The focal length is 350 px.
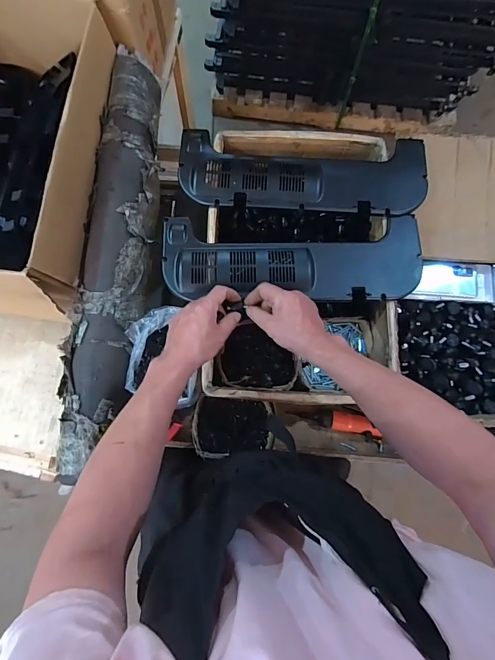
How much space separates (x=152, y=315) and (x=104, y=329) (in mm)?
89

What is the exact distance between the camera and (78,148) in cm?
60.1

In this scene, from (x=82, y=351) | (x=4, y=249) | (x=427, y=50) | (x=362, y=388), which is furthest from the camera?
(x=427, y=50)

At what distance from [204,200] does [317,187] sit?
0.716ft

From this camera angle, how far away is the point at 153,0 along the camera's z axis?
2.376 ft

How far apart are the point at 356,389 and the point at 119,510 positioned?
12.86 inches

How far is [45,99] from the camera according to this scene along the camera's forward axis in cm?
69.9

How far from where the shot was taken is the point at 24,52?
721mm

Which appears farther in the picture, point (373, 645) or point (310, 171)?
point (310, 171)

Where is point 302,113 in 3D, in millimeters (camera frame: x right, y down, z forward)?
(254, -1019, 1559)

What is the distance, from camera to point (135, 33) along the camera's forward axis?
0.67 meters

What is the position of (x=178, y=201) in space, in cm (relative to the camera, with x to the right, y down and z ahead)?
(-18.6, -34.8, 89.1)

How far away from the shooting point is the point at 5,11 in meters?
0.65

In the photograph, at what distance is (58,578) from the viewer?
1.139 feet

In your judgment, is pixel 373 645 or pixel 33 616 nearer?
pixel 373 645

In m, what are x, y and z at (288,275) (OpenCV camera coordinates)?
(0.071, -0.104, 0.629)

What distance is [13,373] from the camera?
798 mm

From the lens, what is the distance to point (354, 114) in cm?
156.1

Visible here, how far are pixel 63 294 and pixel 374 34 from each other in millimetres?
1320

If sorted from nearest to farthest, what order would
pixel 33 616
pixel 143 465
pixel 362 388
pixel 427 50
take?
1. pixel 33 616
2. pixel 143 465
3. pixel 362 388
4. pixel 427 50

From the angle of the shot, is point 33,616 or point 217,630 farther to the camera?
point 33,616

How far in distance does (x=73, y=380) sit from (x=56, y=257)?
8.79 inches

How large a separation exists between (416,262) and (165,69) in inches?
33.67
